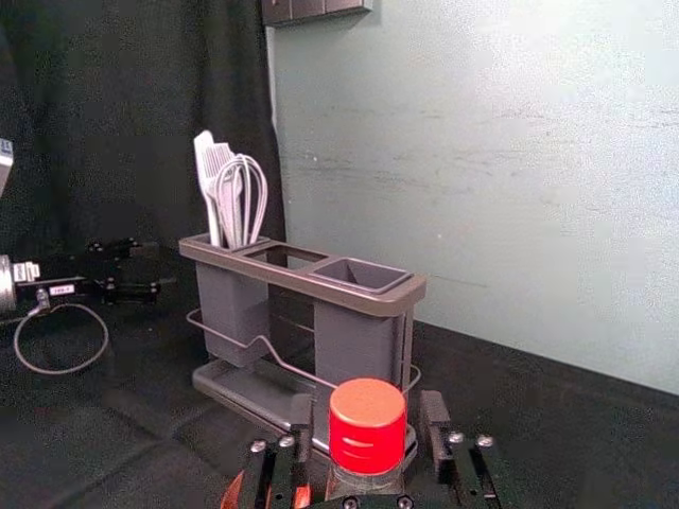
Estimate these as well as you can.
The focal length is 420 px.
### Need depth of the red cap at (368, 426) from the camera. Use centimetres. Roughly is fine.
Approx. 14 cm.

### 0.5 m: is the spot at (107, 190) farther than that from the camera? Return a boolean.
True

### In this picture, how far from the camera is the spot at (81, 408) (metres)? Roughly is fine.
Approx. 0.41 m.

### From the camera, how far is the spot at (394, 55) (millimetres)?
Approx. 802 mm.

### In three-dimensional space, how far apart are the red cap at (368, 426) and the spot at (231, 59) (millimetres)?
Approx. 955 mm.

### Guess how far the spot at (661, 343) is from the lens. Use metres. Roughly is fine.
Approx. 0.68 m.

